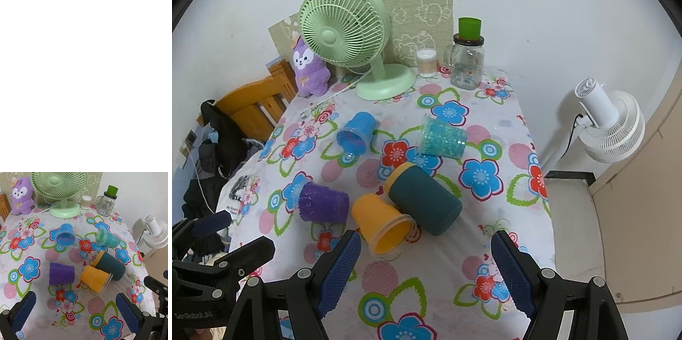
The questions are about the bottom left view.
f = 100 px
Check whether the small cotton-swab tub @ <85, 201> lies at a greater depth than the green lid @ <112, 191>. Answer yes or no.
Yes

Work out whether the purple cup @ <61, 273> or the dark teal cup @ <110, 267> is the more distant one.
The dark teal cup

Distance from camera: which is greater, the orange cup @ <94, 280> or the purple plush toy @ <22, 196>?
The purple plush toy

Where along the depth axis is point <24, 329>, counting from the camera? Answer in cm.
18.5 cm

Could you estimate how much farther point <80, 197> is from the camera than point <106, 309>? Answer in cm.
25.6 cm

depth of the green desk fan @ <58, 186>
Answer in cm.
27.3 cm

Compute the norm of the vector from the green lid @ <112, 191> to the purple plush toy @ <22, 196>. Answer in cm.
45.6 cm

